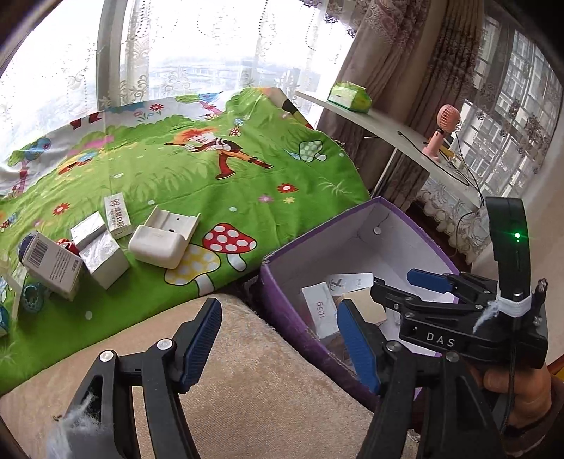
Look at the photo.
farther item, the surface at <417, 176> vs the surface at <187, 91> ... the surface at <417, 176>
farther item, the surface at <327, 70> vs the surface at <238, 194> ... the surface at <327, 70>
farther item, the surface at <212, 416> vs the surface at <186, 350> ... the surface at <212, 416>
